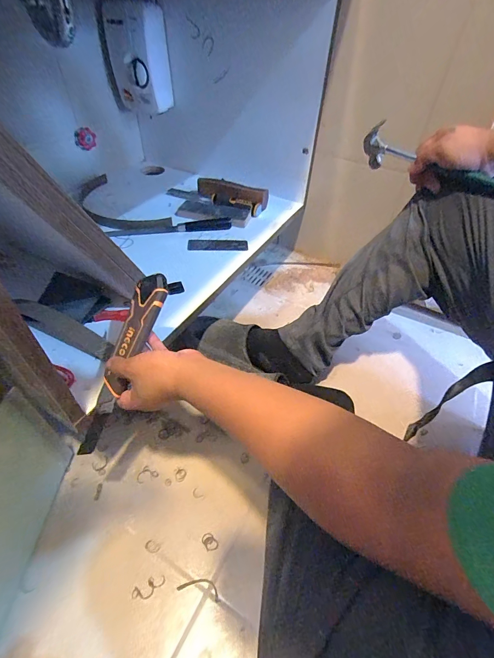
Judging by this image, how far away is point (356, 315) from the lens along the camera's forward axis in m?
0.586

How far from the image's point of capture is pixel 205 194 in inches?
34.53

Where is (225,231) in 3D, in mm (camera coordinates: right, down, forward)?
(-51, -235, 779)

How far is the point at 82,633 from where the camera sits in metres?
0.405

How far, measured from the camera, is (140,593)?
1.423 feet

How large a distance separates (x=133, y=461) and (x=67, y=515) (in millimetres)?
116

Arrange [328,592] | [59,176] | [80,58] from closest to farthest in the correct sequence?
[328,592]
[80,58]
[59,176]

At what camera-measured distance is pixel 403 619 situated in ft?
0.651

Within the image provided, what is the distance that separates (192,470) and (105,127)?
3.137ft

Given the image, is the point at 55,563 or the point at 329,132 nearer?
the point at 55,563

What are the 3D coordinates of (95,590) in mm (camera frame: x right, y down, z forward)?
(-204, 352, 433)

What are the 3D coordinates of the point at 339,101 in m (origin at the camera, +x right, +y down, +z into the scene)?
(0.210, -0.514, 0.727)

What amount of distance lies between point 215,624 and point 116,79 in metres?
1.164

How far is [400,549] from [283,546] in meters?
0.127

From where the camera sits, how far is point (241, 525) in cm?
49.2

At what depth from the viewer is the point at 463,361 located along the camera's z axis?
72.9 cm

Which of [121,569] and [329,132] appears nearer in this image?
[121,569]

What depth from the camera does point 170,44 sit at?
79.8 cm

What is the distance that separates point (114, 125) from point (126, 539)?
1.056 m

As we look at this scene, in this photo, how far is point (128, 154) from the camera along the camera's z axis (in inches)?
42.48

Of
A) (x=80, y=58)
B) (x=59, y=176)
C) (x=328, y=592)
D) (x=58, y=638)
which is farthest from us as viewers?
(x=59, y=176)

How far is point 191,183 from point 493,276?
2.654ft

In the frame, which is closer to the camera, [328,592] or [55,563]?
[328,592]
